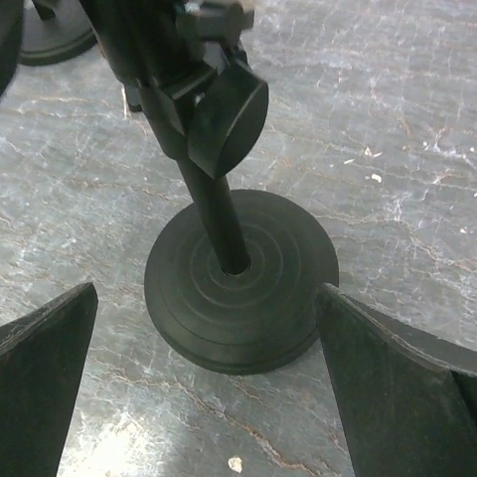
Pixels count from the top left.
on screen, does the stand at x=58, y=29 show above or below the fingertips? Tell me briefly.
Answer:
The stand at x=58, y=29 appears above the fingertips in the frame.
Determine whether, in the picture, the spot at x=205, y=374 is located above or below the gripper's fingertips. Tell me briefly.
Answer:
The spot at x=205, y=374 appears below the gripper's fingertips in the picture.
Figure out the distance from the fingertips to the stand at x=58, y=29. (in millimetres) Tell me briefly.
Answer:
From the fingertips, the distance to the stand at x=58, y=29 comes to 384 mm.
